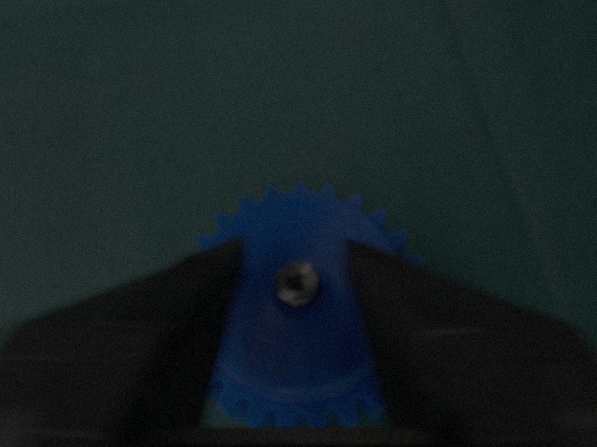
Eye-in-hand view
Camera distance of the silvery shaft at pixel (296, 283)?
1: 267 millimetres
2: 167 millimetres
2
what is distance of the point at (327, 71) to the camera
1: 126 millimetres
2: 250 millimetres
2
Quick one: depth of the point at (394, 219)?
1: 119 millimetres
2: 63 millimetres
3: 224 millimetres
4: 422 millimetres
3
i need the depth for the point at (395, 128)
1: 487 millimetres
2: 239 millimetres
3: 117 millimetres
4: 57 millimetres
2
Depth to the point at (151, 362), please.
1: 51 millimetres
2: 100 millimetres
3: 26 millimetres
2
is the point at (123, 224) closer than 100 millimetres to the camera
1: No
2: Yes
1
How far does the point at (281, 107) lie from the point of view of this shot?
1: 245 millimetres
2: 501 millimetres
1
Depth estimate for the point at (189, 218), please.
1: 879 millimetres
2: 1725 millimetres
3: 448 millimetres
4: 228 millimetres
4
